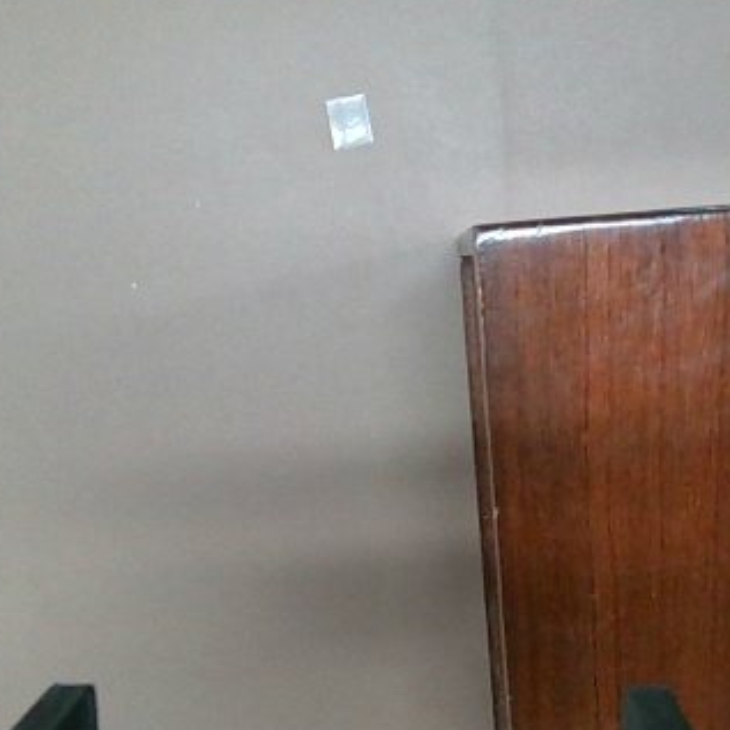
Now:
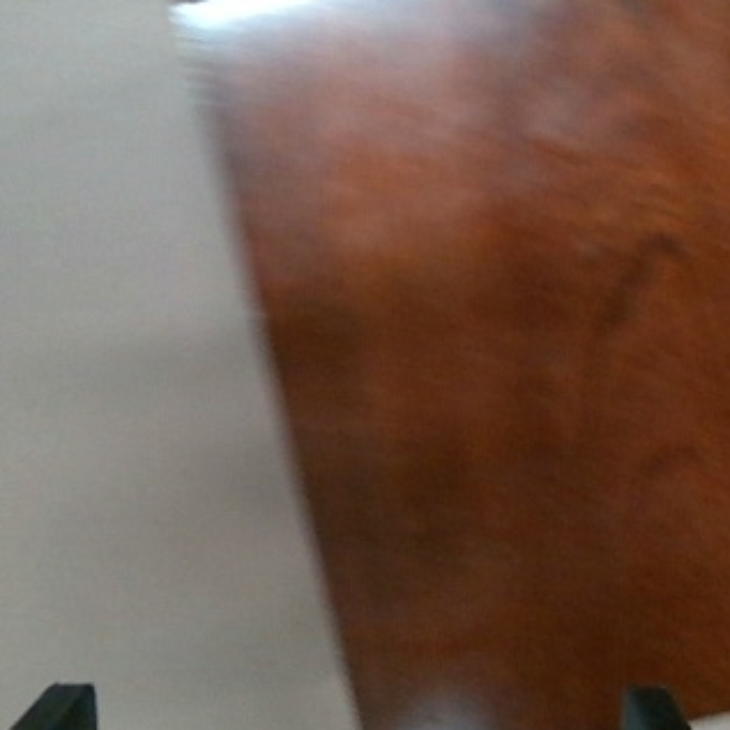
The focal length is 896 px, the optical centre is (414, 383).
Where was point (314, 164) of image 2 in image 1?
[570, 383]
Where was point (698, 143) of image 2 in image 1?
out of view
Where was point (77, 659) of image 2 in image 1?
out of view
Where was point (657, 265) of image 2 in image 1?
out of view
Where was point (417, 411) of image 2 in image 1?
[633, 622]
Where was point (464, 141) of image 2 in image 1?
[710, 377]
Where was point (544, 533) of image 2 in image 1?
out of view
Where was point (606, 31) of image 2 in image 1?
out of view
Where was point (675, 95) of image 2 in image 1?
out of view
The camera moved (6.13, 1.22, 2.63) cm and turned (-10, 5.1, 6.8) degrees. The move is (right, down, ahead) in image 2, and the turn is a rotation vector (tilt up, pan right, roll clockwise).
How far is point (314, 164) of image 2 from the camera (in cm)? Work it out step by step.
Same point in image 1: (570, 383)
Lens distortion: small
Without the rotation = (570, 383) rotated by (10, -5.1, -6.8) degrees = (480, 212)
Disparity in x = 480 - 314 = 166 px
Pixels from centre = 480 - 414 = 66 px
Depth = (focal length × move right - pixels from centre × move ahead) / disparity = (896 × 6.13 - 66 × 2.63) / 166 = (5492.48 - 173.58) / 166 = 5318.9 / 166 = 32.0 cm
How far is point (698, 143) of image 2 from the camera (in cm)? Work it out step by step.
Same point in image 1: out of view, so can't triangulate
Estimated depth ≈ 32.9 cm
